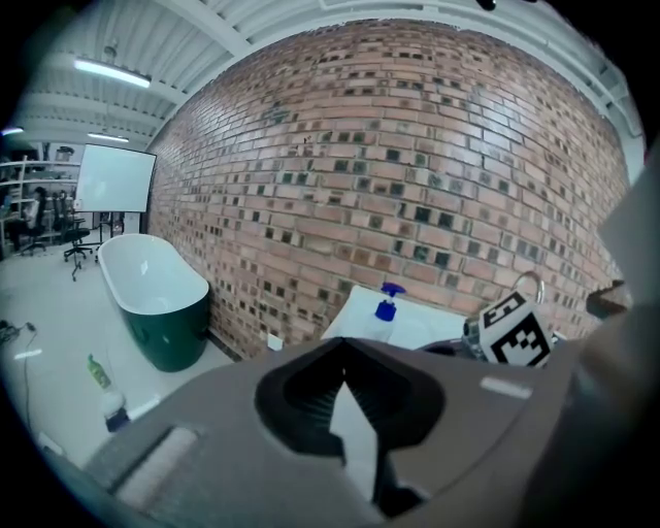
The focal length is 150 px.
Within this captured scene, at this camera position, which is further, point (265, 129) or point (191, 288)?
point (191, 288)

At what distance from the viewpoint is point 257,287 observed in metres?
0.689

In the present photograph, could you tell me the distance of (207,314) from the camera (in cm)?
82.3

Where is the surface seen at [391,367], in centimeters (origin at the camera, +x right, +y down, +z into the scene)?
(2.7, 4.9, 6.2)

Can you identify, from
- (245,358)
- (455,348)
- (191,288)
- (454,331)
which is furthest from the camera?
(245,358)

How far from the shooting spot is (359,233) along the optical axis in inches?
20.14

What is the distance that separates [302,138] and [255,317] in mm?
855

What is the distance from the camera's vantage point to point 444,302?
44.6 centimetres

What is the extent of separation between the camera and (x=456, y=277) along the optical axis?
0.426 m

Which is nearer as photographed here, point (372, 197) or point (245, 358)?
point (372, 197)

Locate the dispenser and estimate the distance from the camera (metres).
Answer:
[388,307], 0.219 metres

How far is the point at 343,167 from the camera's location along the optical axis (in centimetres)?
49.5

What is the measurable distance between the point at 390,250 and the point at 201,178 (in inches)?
47.52

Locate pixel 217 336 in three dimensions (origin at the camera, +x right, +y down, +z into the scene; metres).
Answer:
(-0.815, 0.514, 0.874)

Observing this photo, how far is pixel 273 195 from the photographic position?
0.598 m

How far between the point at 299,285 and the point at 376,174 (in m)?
0.495

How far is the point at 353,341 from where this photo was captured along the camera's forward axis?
0.095 meters

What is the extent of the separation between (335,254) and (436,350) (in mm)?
421
